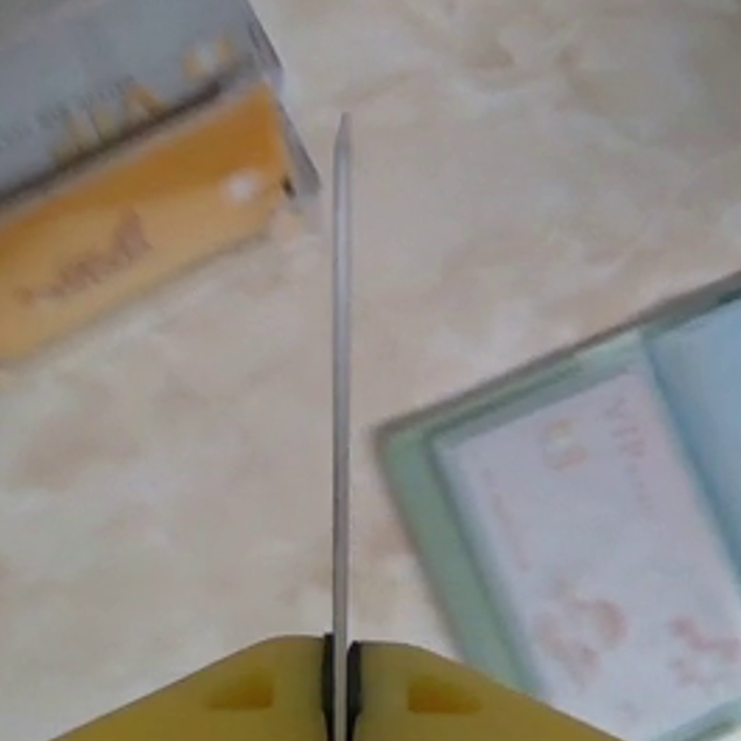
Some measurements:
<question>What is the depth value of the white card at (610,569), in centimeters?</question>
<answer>Approx. 27.9 cm</answer>
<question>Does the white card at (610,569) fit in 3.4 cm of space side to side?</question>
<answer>No</answer>
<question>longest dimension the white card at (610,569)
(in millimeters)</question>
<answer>Approx. 87 mm</answer>
